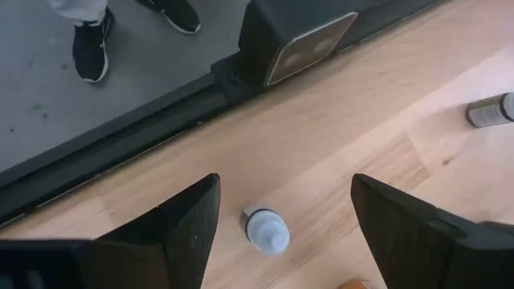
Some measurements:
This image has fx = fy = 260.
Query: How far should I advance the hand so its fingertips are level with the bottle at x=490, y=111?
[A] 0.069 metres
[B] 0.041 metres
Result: [A]
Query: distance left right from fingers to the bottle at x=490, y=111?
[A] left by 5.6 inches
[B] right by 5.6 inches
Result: [B]
